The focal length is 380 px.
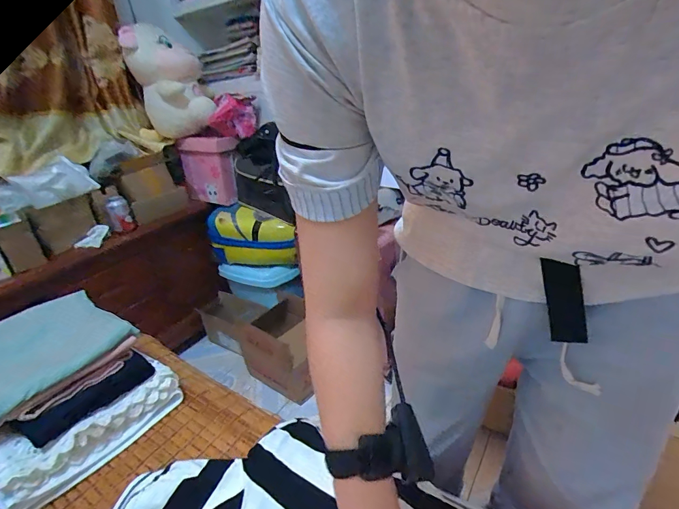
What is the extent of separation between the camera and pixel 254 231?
1.42 metres

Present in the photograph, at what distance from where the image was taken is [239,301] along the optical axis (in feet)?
5.70

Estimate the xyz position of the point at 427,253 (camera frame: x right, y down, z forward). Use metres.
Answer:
(0.106, -0.001, 0.459)

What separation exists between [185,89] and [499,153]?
137.7 centimetres

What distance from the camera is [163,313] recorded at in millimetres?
1451

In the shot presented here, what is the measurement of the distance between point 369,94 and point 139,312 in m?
1.36

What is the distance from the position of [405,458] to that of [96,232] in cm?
123.1

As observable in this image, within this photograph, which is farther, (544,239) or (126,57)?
(126,57)

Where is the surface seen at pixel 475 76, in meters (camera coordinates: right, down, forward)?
(0.071, -0.093, 0.200)

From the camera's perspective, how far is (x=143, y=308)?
1.35 meters

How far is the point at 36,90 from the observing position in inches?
46.32

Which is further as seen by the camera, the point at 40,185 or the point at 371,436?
the point at 40,185

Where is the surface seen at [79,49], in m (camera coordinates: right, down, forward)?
(-0.872, -0.688, 1.277)

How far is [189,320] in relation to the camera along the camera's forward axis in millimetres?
1590

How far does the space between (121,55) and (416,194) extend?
59.34 inches

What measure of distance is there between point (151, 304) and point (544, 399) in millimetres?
1301

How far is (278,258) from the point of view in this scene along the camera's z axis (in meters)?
1.48

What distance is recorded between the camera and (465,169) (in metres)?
0.26

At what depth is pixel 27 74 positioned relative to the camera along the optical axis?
1155mm

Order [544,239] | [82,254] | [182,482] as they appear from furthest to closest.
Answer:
[82,254] → [182,482] → [544,239]

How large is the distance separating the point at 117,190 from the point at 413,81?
4.215 ft

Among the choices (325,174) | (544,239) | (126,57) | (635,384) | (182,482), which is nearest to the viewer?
(325,174)

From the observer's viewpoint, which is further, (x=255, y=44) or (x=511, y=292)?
(x=255, y=44)
